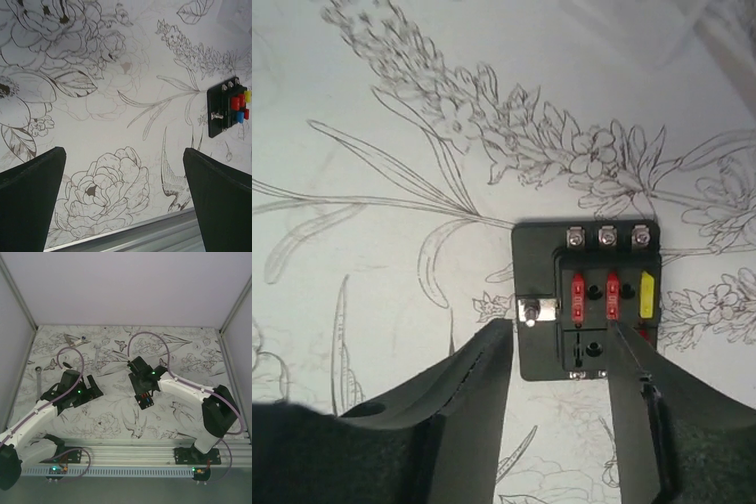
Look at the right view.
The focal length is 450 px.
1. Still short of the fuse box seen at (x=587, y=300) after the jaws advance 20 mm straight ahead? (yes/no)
Yes.
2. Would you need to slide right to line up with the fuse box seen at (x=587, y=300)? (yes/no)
Yes.
